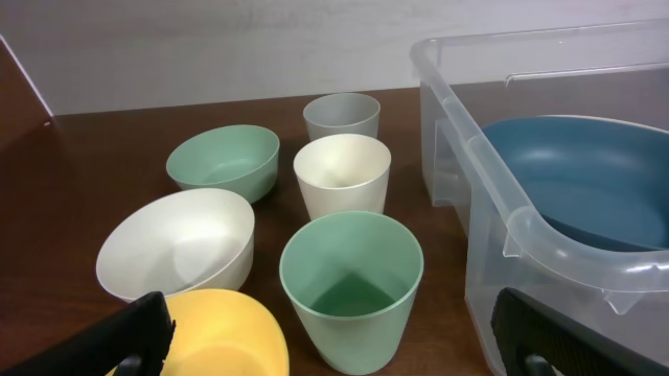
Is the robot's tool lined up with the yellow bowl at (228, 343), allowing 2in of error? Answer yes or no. no
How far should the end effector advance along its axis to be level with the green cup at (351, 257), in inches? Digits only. 4.6
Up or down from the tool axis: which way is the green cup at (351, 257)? down
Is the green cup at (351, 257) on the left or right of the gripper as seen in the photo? right
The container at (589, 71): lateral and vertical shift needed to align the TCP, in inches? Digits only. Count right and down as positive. [9.5, -1.3]
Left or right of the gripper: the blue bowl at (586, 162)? right
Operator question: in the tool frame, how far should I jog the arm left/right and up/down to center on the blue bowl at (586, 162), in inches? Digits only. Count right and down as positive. [9.6, 1.9]
